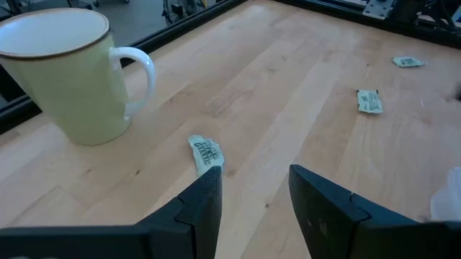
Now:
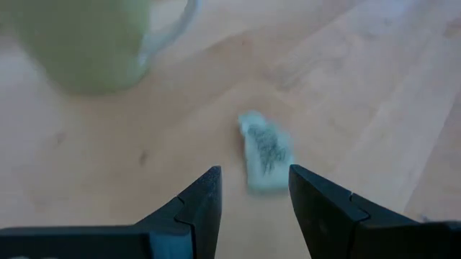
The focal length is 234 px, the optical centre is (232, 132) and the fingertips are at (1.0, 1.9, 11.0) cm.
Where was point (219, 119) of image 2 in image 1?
[177, 143]
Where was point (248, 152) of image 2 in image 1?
[195, 157]
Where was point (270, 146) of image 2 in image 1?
[208, 151]
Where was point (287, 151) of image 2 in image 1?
[218, 152]
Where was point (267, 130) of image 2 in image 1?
[205, 143]
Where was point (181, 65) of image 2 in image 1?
[151, 116]
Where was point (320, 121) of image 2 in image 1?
[239, 131]
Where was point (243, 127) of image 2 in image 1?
[191, 144]
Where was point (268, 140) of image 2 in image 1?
[206, 149]
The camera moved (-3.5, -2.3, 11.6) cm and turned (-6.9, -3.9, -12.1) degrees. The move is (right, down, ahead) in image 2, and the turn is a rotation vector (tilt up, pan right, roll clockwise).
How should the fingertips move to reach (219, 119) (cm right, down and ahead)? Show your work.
In image 1: (177, 143)
Lens distortion: small
With the camera's turn undone = (177, 143) rotated by (6.9, 3.9, 12.1) degrees = (195, 105)
Shift in x = 195 - 219 = -24 px
Pixels from centre = 195 - 232 = -37 px
Depth = (focal length × move right - pixels from centre × move ahead) / shift = (234 × (-3.5) - (-37) × 11.6) / (-24) = (-819 - (-429.2)) / (-24) = -389.8 / (-24) = 16.2 cm
Right of the camera = (x - centre x) × depth / focal length = (219 - 232) × 16.2 / 234 = -0.9 cm
Down from the camera = (y - centre y) × depth / focal length = (119 - 132) × 16.2 / 234 = -0.9 cm
From the fingertips = (right, down, depth) - fingertips = (-0.9, -0.9, 16.2) - (1.0, 1.9, 11.0) = (-1.9, -2.8, 5.2) cm
Would closing now pinch that exact spot? no
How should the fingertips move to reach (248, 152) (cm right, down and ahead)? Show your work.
In image 1: (195, 157)
Lens distortion: small
With the camera's turn undone = (195, 157) rotated by (6.9, 3.9, 12.1) degrees = (210, 122)
Shift in x = 210 - 248 = -38 px
Pixels from centre = 210 - 232 = -22 px
Depth = (focal length × move right - pixels from centre × move ahead) / shift = (234 × (-3.5) - (-22) × 11.6) / (-38) = (-819 - (-255.2)) / (-38) = -563.8 / (-38) = 14.8 cm
Right of the camera = (x - centre x) × depth / focal length = (248 - 232) × 14.8 / 234 = 1.0 cm
Down from the camera = (y - centre y) × depth / focal length = (152 - 132) × 14.8 / 234 = 1.3 cm
From the fingertips = (right, down, depth) - fingertips = (1.0, 1.3, 14.8) - (1.0, 1.9, 11.0) = (0.0, -0.6, 3.8) cm
Would closing now pinch that exact spot? no
